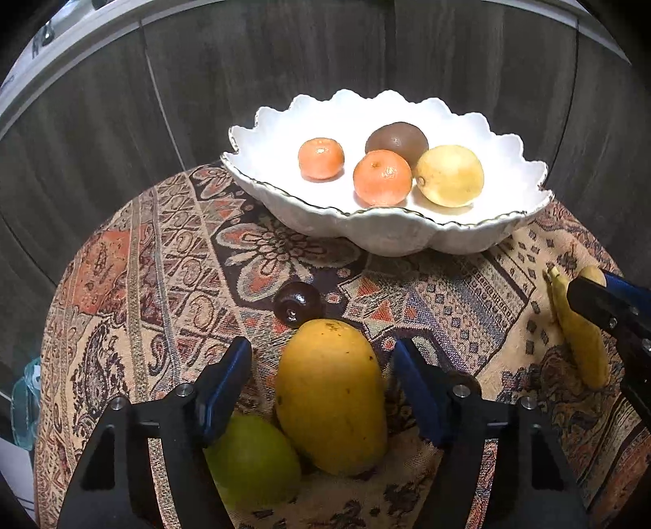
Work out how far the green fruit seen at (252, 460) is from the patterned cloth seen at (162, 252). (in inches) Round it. 8 inches
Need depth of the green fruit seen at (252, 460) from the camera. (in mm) 69 millimetres
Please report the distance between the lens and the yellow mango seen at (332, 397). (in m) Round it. 0.09 metres
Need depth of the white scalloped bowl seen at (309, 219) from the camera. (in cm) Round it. 13 centimetres
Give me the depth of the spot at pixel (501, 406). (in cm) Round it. 6 centimetres
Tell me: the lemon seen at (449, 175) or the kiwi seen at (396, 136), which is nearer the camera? The lemon
